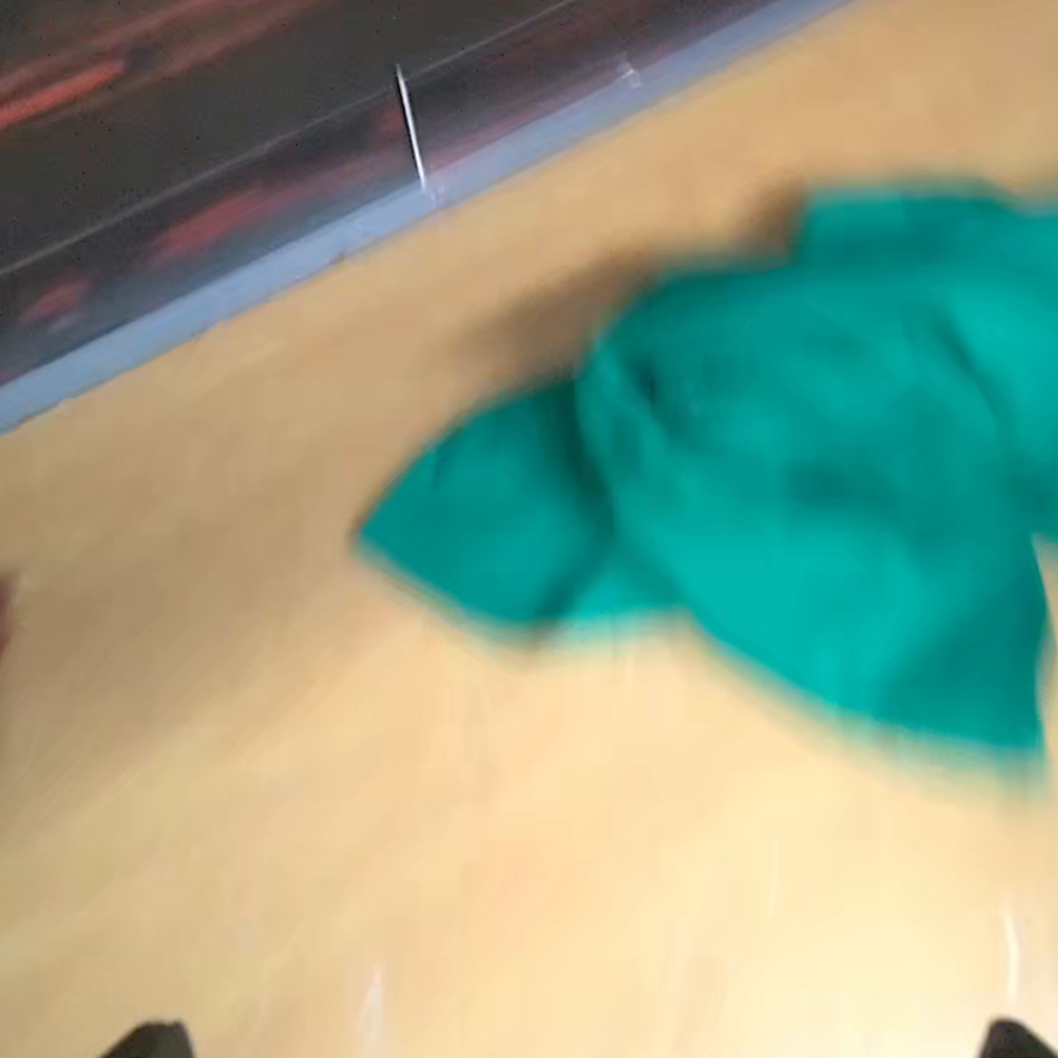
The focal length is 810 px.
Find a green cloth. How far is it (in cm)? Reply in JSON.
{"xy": [803, 463], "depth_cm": 31.5}
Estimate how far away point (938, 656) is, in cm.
32.3
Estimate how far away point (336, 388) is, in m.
0.369
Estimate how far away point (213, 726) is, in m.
0.327
